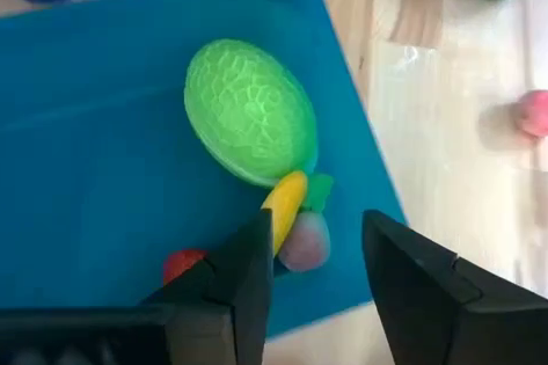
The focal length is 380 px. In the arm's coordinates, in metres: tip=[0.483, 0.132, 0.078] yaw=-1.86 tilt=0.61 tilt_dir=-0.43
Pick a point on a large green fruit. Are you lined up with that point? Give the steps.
Large green fruit: pixel (248, 104)
Spot straight below the gripper: (302, 235)
Gap right in the picture: about -0.024 m
Gap up in the picture: about 0.049 m
Picture right, in the arm's axes = (cos(yaw), sin(yaw)) = (cos(-1.86), sin(-1.86)) = (-0.285, -0.958)
Picture up, in the arm's axes = (-sin(yaw), cos(yaw)) = (0.958, -0.285)
Move = gap right * picture right + gap up * picture up = -0.024 * (-0.285, -0.958) + 0.049 * (0.958, -0.285) = (0.054, 0.009) m
New position = tip + move = (0.483, 0.132) + (0.054, 0.009) = (0.537, 0.141) m
Distance to move = sqrt(0.054^2 + 0.009^2) = 0.055 m
Lined up (within 0.02 m)? 0.055 >= 0.02, so no
